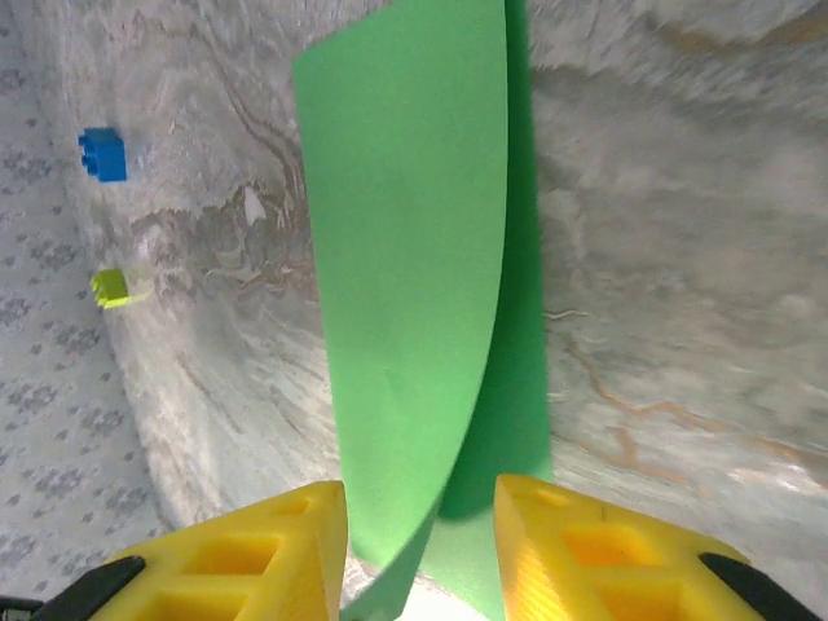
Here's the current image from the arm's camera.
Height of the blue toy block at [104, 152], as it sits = 23 millimeters.
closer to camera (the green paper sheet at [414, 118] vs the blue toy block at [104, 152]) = The green paper sheet.
